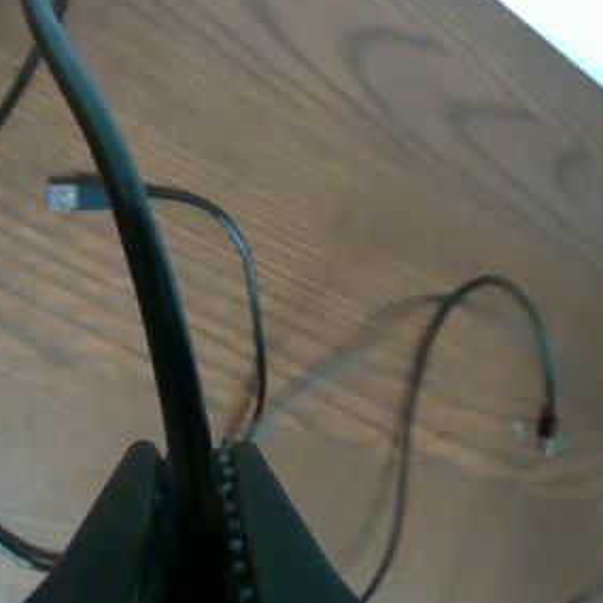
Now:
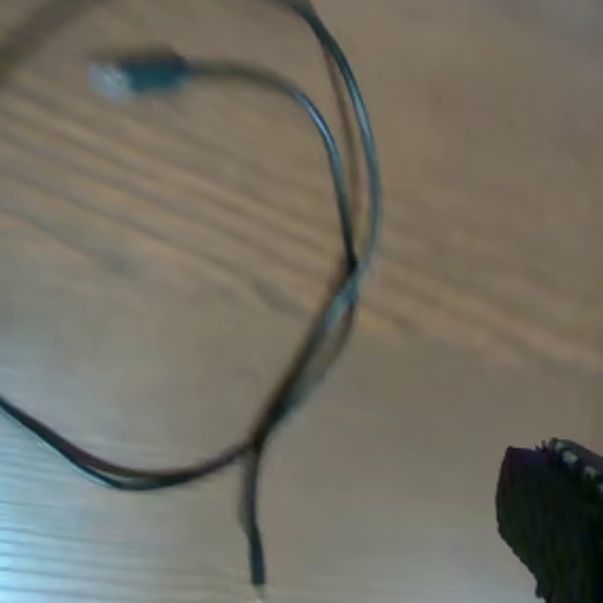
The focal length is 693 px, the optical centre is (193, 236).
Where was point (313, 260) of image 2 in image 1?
[228, 359]
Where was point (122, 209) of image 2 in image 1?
[66, 305]
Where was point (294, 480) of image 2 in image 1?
hidden
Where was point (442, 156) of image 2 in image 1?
[342, 273]
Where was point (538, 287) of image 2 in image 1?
[419, 391]
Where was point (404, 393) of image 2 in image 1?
[303, 483]
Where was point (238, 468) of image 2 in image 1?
hidden
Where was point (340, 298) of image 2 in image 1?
[254, 396]
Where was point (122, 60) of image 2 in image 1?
[77, 176]
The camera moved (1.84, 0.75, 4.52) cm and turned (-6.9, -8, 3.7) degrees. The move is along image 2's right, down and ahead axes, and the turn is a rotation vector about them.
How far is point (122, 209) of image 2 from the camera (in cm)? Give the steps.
Match in image 1: (66, 305)
Lens distortion: small
Corrected for the turn = (66, 305) rotated by (6.9, 8, -3.7) degrees = (167, 226)
Shift in x = 167 - 122 = 45 px
Pixels from centre = 167 - 193 = -26 px
Depth = (focal length · move right - pixels from centre · move ahead) / shift = (693 · 1.84 - (-26) · 4.52) / 45 = (1275.12 - (-117.52)) / 45 = 1392.64 / 45 = 30.9 cm
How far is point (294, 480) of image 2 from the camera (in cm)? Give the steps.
Match in image 1: hidden, so can't triangulate
Estimated depth ≈ 36.6 cm
